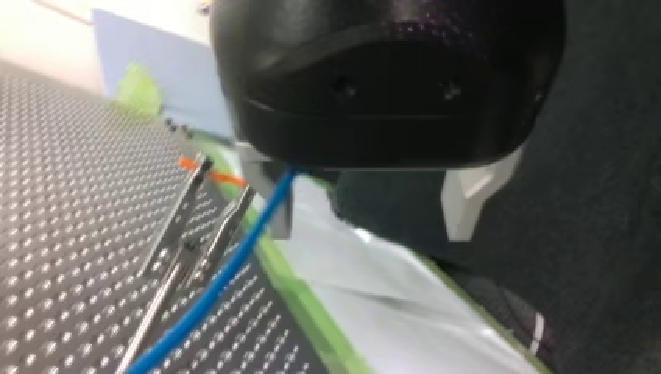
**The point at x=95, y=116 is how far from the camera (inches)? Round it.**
About 26 in.

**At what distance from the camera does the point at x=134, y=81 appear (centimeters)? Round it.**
About 83 cm.

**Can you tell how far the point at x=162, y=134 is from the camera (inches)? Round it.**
About 29 in.

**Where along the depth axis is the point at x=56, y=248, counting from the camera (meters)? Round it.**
About 0.37 m.

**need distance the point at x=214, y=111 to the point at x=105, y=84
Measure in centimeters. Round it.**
About 21 cm.

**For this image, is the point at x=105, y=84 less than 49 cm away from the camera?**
No.

